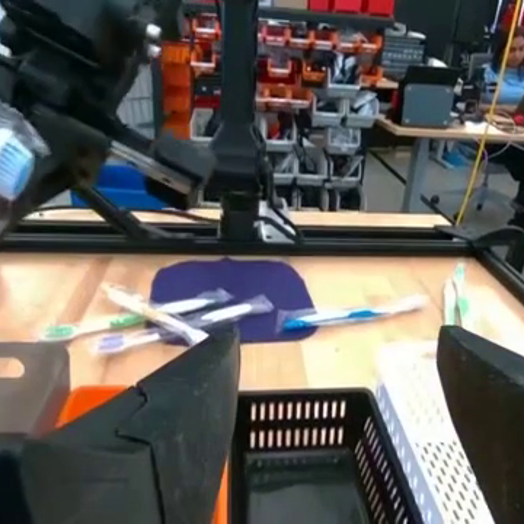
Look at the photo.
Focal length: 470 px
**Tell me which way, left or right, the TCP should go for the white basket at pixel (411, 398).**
Right

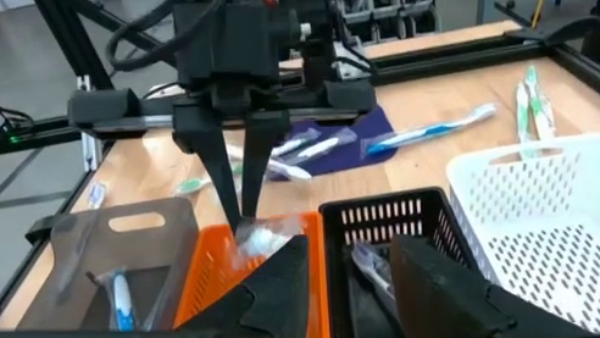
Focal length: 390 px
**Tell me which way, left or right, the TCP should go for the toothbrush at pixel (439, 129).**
Right

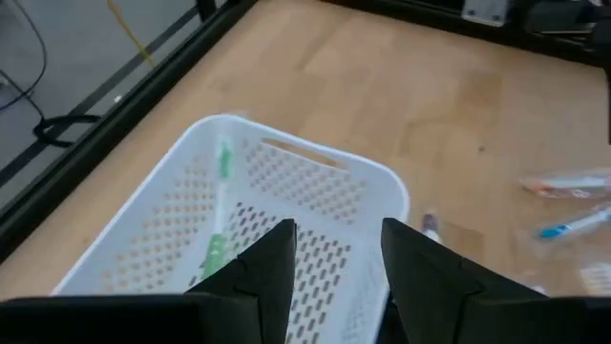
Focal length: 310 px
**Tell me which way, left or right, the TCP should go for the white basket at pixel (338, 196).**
Right

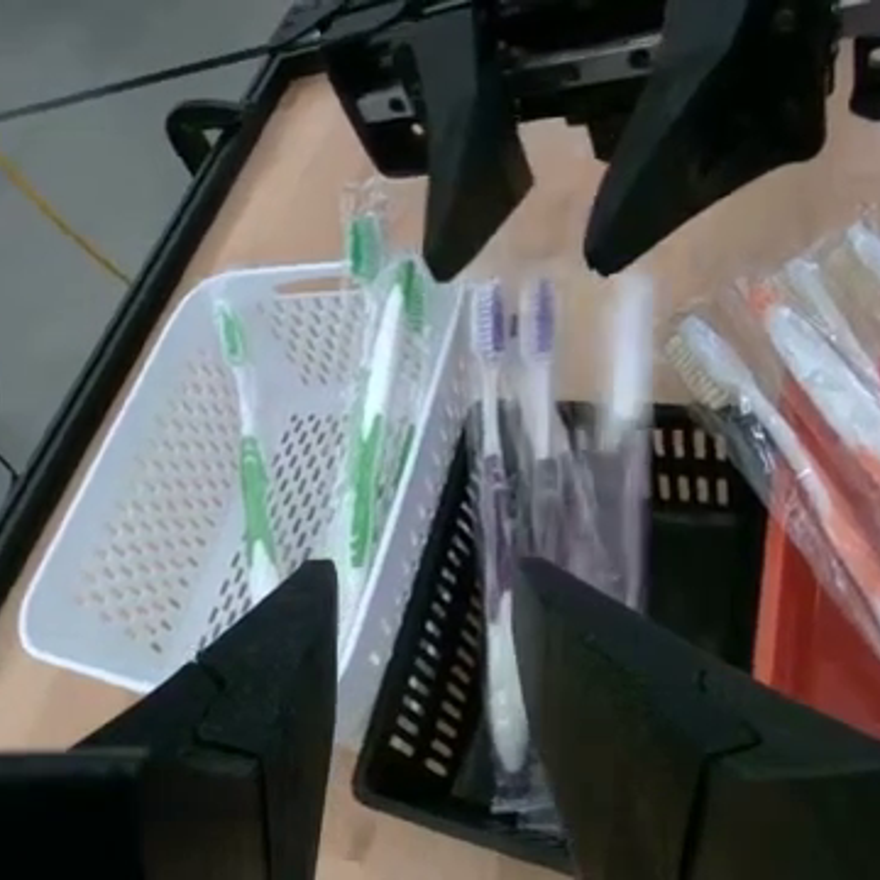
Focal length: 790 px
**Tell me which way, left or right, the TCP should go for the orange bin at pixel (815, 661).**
Right

